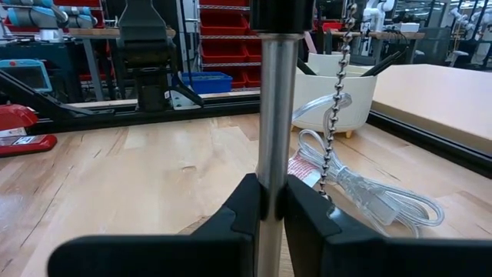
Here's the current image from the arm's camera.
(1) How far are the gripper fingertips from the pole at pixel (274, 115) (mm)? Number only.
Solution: 38
